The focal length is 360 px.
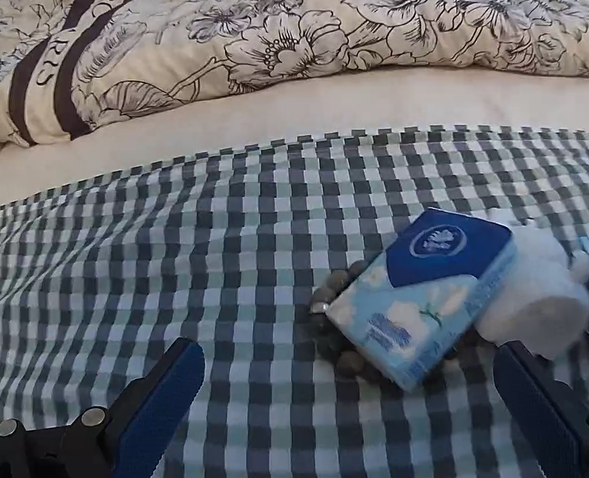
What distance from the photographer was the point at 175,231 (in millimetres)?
205

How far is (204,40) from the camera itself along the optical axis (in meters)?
0.29

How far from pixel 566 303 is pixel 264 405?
0.13m

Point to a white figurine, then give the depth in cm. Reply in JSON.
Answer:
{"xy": [534, 291], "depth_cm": 11.0}

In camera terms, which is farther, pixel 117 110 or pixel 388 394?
pixel 117 110

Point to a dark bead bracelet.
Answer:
(329, 299)

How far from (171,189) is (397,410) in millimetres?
193

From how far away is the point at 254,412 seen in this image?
14.0 centimetres

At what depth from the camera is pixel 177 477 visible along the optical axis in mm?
122

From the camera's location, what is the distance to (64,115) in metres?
0.33

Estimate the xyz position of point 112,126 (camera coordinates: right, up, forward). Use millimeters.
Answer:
(-197, 118, 331)

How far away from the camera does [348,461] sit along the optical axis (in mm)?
119

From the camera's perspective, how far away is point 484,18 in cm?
25.5

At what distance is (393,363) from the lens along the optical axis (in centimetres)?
11.4

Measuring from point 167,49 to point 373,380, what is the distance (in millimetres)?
326

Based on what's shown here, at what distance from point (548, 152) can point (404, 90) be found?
13.8 cm

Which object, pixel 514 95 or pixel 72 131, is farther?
pixel 72 131

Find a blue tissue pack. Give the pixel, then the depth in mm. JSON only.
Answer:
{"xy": [422, 293], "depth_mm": 124}

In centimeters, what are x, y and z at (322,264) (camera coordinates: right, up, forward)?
(1.4, -1.3, 18.2)
